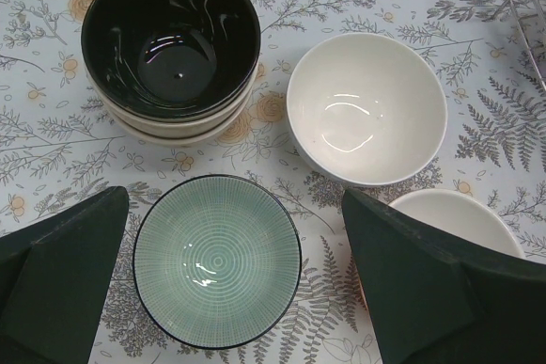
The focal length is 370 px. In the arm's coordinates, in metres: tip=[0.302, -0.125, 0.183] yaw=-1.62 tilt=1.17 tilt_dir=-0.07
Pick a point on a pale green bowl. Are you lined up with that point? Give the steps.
Pale green bowl: at (217, 258)
Spot straight below the gripper: (226, 230)
Offset right in the image ~ -0.006 m
Offset up in the image ~ -0.022 m
Image right, in the arm's axes = (cos(yaw), sin(yaw)) = (cos(-1.62), sin(-1.62)) = (-0.049, -0.999)
Image up, in the arm's axes = (-sin(yaw), cos(yaw)) = (0.999, -0.049)
Move = offset right * image right + offset up * image up = -0.006 * (-0.049, -0.999) + (-0.022) * (0.999, -0.049) = (-0.022, 0.007) m
Goal = tip + move = (0.302, -0.125) + (-0.022, 0.007) = (0.280, -0.118) m
Length of the move = sqrt((-0.022)**2 + 0.007**2) = 0.023 m
Lined up (within 0.02 m)? 0.023 >= 0.02, so no
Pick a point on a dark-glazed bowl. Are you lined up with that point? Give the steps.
Dark-glazed bowl: at (171, 40)
Spot straight below the gripper: (226, 230)
Offset right in the image ~ -0.044 m
Offset up in the image ~ 0.131 m
Image right, in the arm's axes = (cos(yaw), sin(yaw)) = (cos(-1.62), sin(-1.62)) = (-0.049, -0.999)
Image up, in the arm's axes = (-sin(yaw), cos(yaw)) = (0.999, -0.049)
Move = offset right * image right + offset up * image up = -0.044 * (-0.049, -0.999) + 0.131 * (0.999, -0.049) = (0.133, 0.038) m
Goal = tip + move = (0.302, -0.125) + (0.133, 0.038) = (0.435, -0.087) m
Length of the move = sqrt(0.133**2 + 0.038**2) = 0.138 m
Lined up (within 0.02 m)? 0.138 >= 0.02, so no
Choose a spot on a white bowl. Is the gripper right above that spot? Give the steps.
White bowl: at (367, 112)
Spot straight below the gripper: (226, 230)
Offset right in the image ~ 0.117 m
Offset up in the image ~ 0.097 m
Image right, in the arm's axes = (cos(yaw), sin(yaw)) = (cos(-1.62), sin(-1.62)) = (-0.049, -0.999)
Image up, in the arm's axes = (-sin(yaw), cos(yaw)) = (0.999, -0.049)
Move = offset right * image right + offset up * image up = 0.117 * (-0.049, -0.999) + 0.097 * (0.999, -0.049) = (0.091, -0.122) m
Goal = tip + move = (0.302, -0.125) + (0.091, -0.122) = (0.393, -0.247) m
Length of the move = sqrt(0.091**2 + (-0.122)**2) = 0.152 m
Lined up (within 0.02 m)? 0.152 >= 0.02, so no
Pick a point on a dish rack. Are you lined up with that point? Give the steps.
Dish rack: at (528, 20)
Spot straight below the gripper: (226, 230)
Offset right in the image ~ 0.294 m
Offset up in the image ~ 0.206 m
Image right, in the arm's axes = (cos(yaw), sin(yaw)) = (cos(-1.62), sin(-1.62)) = (-0.049, -0.999)
Image up, in the arm's axes = (-sin(yaw), cos(yaw)) = (0.999, -0.049)
Move = offset right * image right + offset up * image up = 0.294 * (-0.049, -0.999) + 0.206 * (0.999, -0.049) = (0.191, -0.304) m
Goal = tip + move = (0.302, -0.125) + (0.191, -0.304) = (0.493, -0.429) m
Length of the move = sqrt(0.191**2 + (-0.304)**2) = 0.359 m
Lined up (within 0.02 m)? 0.359 >= 0.02, so no
